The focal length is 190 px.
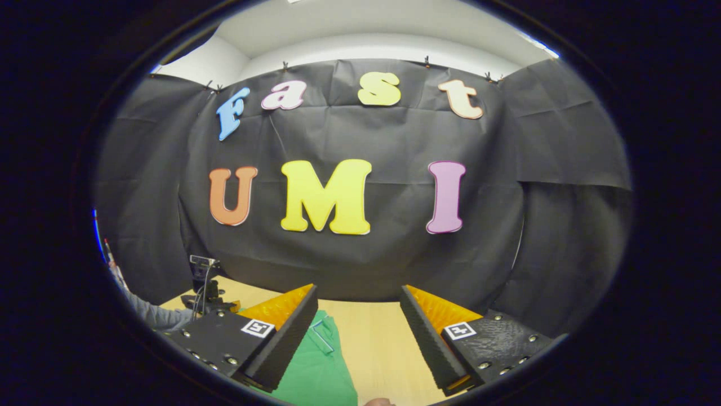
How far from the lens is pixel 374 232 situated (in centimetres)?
69.0

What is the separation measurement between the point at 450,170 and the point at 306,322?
0.765 m

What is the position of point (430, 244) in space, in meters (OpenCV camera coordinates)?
(0.284, 0.170, 0.691)

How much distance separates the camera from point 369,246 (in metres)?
0.687

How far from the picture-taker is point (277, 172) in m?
0.707

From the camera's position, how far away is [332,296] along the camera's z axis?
703mm

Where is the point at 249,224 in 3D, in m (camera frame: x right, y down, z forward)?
(-0.507, 0.086, 0.702)

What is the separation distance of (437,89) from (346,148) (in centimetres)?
64.2

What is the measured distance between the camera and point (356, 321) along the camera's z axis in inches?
21.73

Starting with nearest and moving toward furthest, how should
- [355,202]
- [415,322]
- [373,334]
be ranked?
[415,322] → [373,334] → [355,202]

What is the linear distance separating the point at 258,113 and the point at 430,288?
1.291 m

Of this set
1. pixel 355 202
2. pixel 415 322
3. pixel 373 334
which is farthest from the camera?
pixel 355 202

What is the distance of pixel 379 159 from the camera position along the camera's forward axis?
2.298 ft

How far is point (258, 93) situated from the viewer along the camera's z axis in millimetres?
698

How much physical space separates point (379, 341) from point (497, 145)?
111.2 centimetres

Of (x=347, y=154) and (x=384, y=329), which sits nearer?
(x=384, y=329)

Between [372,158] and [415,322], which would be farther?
[372,158]

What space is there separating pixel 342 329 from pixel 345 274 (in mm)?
262

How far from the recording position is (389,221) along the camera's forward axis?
0.691 m

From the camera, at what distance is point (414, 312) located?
0.104 metres

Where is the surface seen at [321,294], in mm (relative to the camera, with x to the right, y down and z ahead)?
(-176, 430, 700)

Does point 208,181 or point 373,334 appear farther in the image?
point 208,181

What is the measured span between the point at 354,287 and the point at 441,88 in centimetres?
121.4
